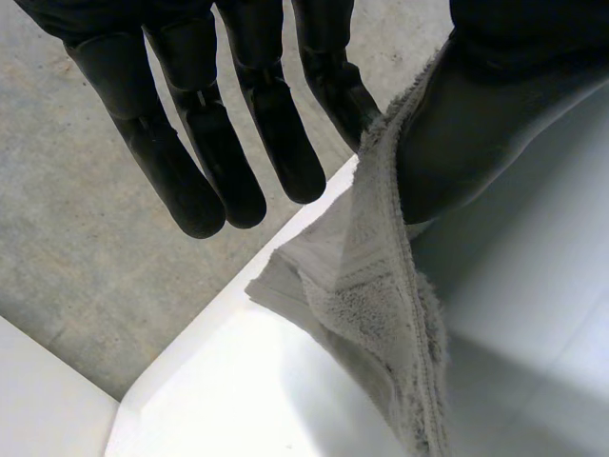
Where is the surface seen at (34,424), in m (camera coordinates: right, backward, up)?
(-0.302, -0.414, -0.215)

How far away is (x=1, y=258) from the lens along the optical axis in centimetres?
53.6

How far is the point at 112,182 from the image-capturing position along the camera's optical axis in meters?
0.576

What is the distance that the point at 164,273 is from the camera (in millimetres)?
608

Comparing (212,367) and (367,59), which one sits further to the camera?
(367,59)

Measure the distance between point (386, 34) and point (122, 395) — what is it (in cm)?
79.2

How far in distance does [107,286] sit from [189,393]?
28.5 cm

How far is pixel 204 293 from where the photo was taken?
0.628 metres

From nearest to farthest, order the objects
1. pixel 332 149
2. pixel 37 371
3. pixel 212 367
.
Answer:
pixel 212 367
pixel 37 371
pixel 332 149

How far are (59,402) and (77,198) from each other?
28.5 cm

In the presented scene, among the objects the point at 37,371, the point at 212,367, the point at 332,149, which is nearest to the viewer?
the point at 212,367

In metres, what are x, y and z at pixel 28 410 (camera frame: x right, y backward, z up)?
(-0.316, -0.422, -0.204)

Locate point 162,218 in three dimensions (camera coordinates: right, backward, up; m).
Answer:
(-0.231, -0.602, 0.021)

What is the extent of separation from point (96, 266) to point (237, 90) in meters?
0.362

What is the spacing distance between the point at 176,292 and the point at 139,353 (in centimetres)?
11.3

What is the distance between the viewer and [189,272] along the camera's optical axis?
62.0 cm

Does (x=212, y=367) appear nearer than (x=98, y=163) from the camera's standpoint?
Yes

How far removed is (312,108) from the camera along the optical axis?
0.671m

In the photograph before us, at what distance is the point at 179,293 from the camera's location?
61.7 cm

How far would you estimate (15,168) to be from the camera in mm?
536

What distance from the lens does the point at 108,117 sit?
22.44 inches

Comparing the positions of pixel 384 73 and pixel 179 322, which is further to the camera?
pixel 384 73

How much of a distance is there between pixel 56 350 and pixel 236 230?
0.328 metres
